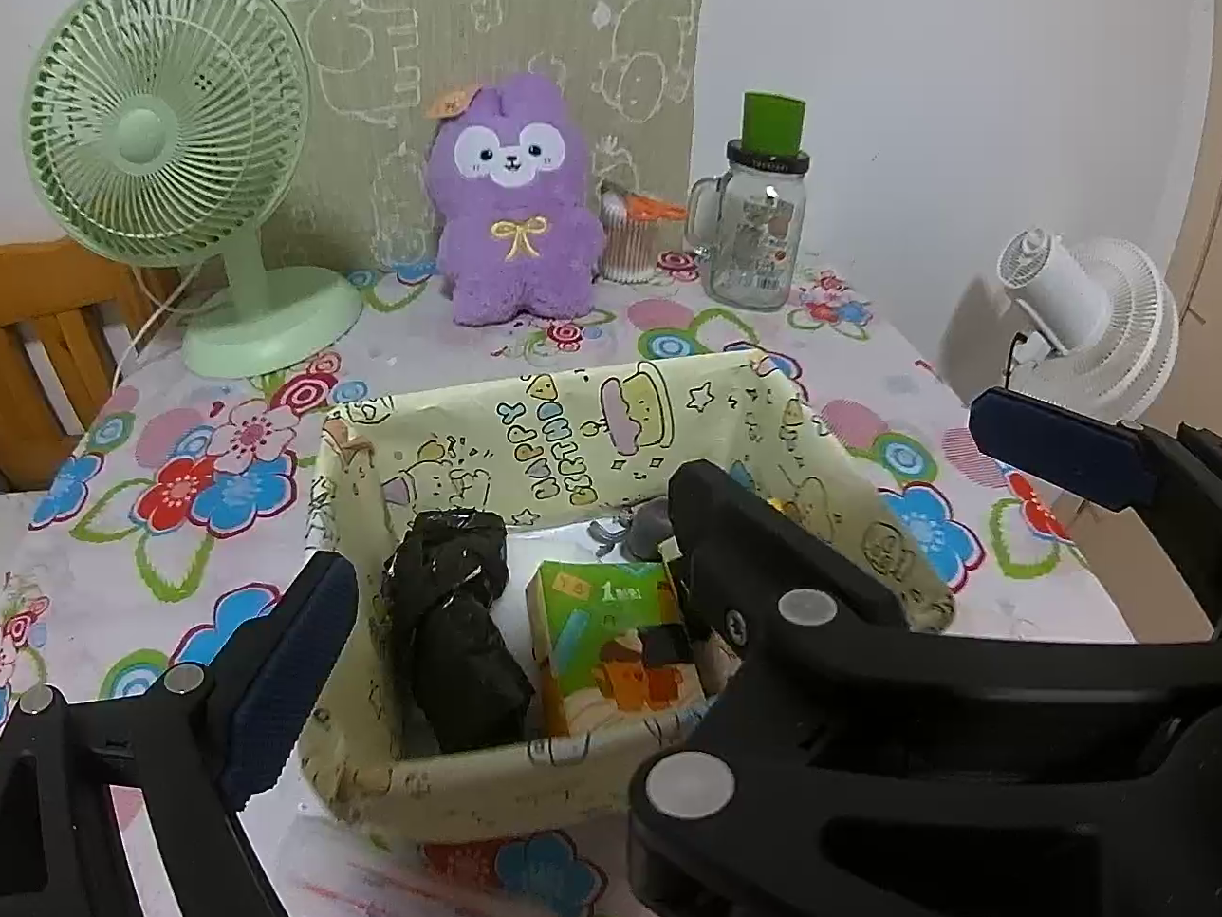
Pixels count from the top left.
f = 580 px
(1) What's the actual width across the purple plush toy?
Solution: 0.123 m
(2) Please tell me the depth of the white fan seen at [1062, 287] as seen from the camera.
Solution: 0.487 m
